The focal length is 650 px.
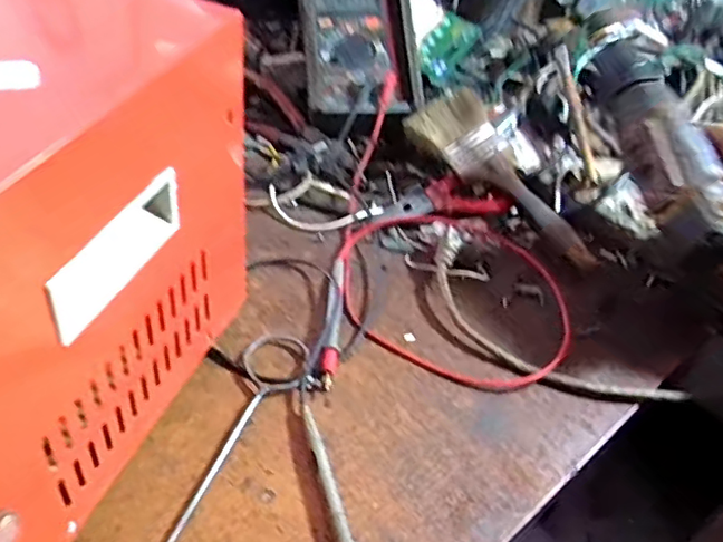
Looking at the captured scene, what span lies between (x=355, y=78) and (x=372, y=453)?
0.36 metres

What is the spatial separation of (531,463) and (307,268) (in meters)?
0.21

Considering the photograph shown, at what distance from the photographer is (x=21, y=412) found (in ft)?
0.83

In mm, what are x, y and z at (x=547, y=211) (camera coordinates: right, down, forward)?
(158, -51, 557)

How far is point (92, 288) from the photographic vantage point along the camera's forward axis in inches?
11.00

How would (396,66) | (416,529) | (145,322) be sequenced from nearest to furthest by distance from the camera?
1. (145,322)
2. (416,529)
3. (396,66)

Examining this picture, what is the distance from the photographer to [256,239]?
0.53 meters

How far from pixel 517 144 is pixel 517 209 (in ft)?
0.32

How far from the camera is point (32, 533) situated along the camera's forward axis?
287 mm

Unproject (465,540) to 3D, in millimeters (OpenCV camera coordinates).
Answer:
(58, 149, 362)

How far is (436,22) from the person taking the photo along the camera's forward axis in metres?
0.72

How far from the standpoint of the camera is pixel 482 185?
0.57 m

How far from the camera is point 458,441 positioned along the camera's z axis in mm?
409

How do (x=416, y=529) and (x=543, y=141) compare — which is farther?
(x=543, y=141)

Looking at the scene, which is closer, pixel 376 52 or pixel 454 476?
pixel 454 476

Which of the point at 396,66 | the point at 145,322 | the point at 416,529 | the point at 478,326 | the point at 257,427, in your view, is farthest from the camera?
the point at 396,66

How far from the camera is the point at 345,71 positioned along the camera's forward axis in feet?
2.03

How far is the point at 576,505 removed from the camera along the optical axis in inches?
48.93

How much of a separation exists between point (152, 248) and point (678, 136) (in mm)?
343

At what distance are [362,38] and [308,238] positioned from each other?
229 mm

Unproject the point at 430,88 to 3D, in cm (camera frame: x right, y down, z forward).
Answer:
(7.4, -19.6, 70.1)

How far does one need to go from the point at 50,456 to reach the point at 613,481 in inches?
45.31

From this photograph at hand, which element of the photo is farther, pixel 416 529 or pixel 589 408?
pixel 589 408
